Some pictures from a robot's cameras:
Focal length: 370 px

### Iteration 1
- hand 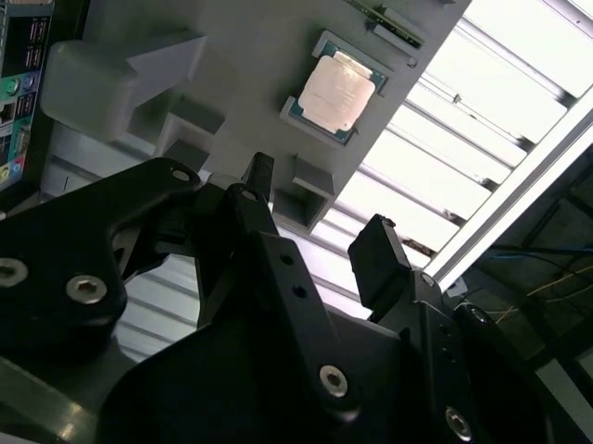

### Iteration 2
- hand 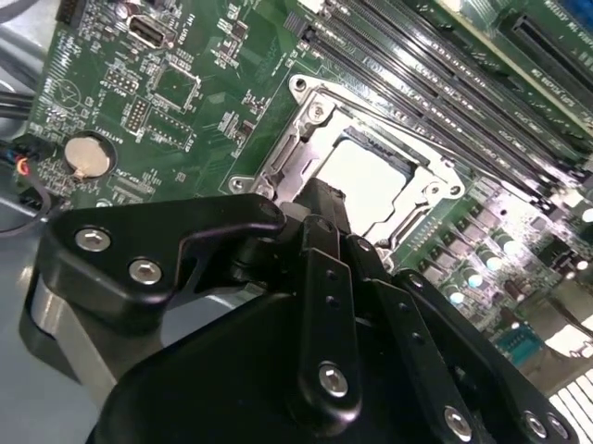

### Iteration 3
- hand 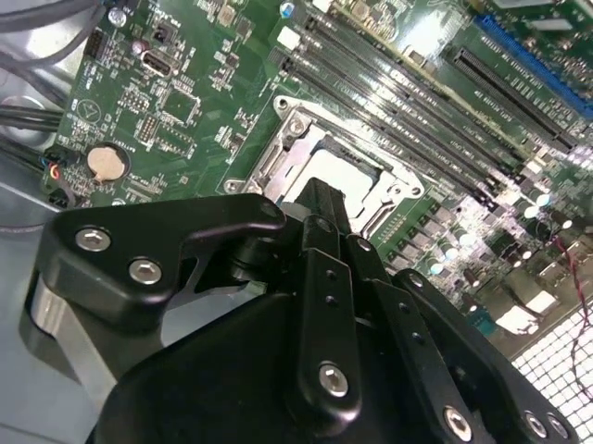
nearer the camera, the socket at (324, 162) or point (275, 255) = point (275, 255)
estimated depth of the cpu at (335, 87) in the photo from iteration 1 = 24.6 centimetres
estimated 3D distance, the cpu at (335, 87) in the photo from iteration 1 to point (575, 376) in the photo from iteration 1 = 138.8 centimetres
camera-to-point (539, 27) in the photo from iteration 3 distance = 14.5 centimetres
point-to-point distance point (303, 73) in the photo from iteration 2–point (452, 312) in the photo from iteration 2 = 11.4 centimetres
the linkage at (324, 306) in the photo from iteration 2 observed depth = 8.0 centimetres
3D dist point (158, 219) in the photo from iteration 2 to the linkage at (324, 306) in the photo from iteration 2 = 4.3 centimetres
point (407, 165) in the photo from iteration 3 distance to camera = 21.4 centimetres
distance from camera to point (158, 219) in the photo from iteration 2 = 8.5 centimetres
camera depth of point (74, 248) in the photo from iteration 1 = 6.8 centimetres
